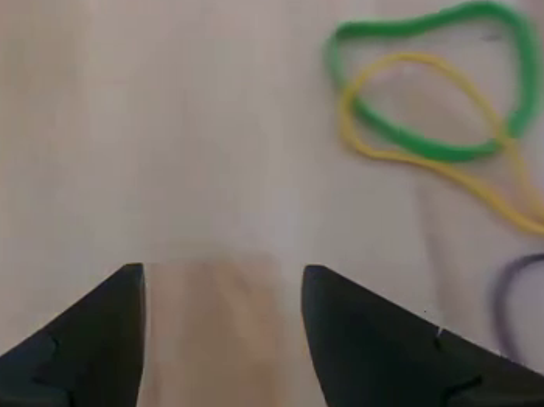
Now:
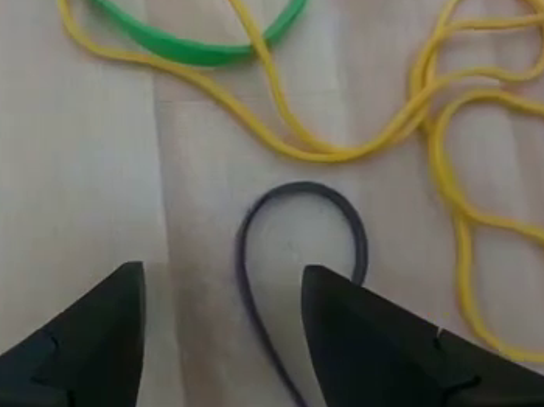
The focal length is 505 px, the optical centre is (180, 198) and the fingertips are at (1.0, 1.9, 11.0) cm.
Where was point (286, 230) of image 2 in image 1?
[536, 293]
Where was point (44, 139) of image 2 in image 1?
[334, 224]
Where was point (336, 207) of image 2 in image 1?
out of view
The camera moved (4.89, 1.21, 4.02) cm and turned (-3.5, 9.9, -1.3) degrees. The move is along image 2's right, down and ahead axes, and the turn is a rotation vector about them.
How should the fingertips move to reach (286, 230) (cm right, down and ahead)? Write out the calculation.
Same point in image 1: (536, 293)
Lens distortion: small
Without the rotation = (536, 293) rotated by (3.5, -9.9, 1.3) degrees = (414, 260)
Disparity in x = 414 - 286 = 128 px
Pixels from centre = 414 - 180 = 234 px
Depth = (focal length * move right - pixels from centre * move ahead) / disparity = (505 * 4.89 - 234 * 4.02) / 128 = (2469.45 - 940.68) / 128 = 1528.77 / 128 = 11.9 cm
Right of the camera = (x - centre x) * depth / focal length = (286 - 180) * 11.9 / 505 = 2.5 cm
Down from the camera = (y - centre y) * depth / focal length = (230 - 198) * 11.9 / 505 = 0.8 cm
Offset = (right, down, depth) - fingertips = (2.5, 0.8, 11.9) - (1.0, 1.9, 11.0) = (1.5, -1.1, 0.9) cm
Would closing now pinch that exact spot? maybe
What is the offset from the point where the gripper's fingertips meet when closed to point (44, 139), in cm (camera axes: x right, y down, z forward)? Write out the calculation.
Same point in image 1: (334, 224)
Lens distortion: small
Without the rotation = (334, 224) rotated by (3.5, -9.9, 1.3) degrees = (242, 195)
Disparity in x = 242 - 44 = 198 px
Pixels from centre = 242 - 180 = 62 px
Depth = (focal length * move right - pixels from centre * move ahead) / disparity = (505 * 4.89 - 62 * 4.02) / 198 = (2469.45 - 249.24) / 198 = 2220.21 / 198 = 11.2 cm
Right of the camera = (x - centre x) * depth / focal length = (44 - 180) * 11.2 / 505 = -3.0 cm
Down from the camera = (y - centre y) * depth / focal length = (139 - 198) * 11.2 / 505 = -1.3 cm
Offset = (right, down, depth) - fingertips = (-3.0, -1.3, 11.2) - (1.0, 1.9, 11.0) = (-4.0, -3.2, 0.2) cm
Would closing now pinch that exact spot? no
